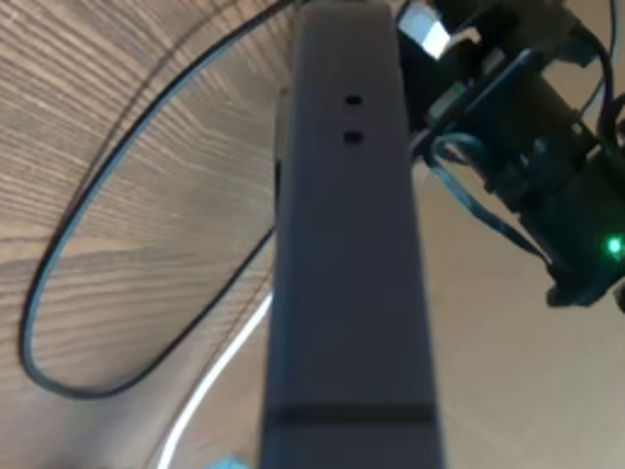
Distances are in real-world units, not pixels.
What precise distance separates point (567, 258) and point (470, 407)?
66.9 centimetres

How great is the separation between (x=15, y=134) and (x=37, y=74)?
2.4cm

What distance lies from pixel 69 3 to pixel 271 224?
33.5 centimetres

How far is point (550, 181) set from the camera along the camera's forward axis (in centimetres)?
38.0

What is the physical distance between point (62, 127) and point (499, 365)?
80.9 centimetres

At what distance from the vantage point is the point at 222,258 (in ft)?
1.788

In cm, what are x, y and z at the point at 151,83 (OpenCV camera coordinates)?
(-6.8, -6.4, 33.9)

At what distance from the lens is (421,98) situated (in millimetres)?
397

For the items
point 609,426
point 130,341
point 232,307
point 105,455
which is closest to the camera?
point 130,341

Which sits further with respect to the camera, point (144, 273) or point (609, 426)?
point (609, 426)

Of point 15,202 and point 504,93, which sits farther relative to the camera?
point 504,93

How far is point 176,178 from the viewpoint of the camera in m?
0.411

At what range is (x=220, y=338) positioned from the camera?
2.167ft

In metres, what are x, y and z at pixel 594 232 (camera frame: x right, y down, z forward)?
(0.137, -0.001, 0.376)

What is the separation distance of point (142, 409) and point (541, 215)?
0.345 metres

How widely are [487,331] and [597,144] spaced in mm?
659

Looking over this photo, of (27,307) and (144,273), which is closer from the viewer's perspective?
(27,307)

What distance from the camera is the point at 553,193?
381 mm

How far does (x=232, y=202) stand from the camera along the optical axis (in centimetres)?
49.6

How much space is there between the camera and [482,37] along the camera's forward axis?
375 millimetres

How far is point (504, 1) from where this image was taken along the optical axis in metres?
0.371

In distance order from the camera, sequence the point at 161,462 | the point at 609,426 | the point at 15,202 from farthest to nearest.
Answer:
the point at 609,426
the point at 161,462
the point at 15,202

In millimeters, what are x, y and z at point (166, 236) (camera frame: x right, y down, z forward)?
(-81, 1, 444)
